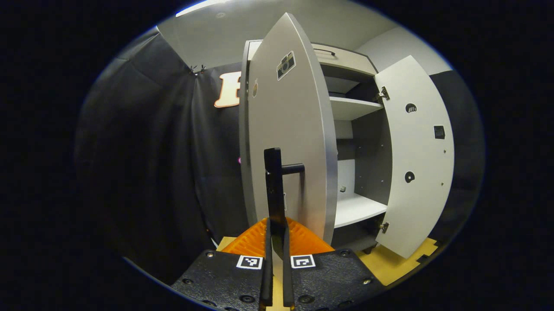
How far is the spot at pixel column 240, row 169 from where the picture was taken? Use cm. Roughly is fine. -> 78 cm
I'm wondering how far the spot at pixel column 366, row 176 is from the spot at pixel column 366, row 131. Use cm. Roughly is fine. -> 25 cm
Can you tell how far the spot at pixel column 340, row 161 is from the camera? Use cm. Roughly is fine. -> 68 cm
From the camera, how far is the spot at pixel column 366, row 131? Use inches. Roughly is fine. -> 21 in
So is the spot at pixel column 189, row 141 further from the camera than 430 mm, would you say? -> Yes
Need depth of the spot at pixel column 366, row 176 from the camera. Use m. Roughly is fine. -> 0.57 m
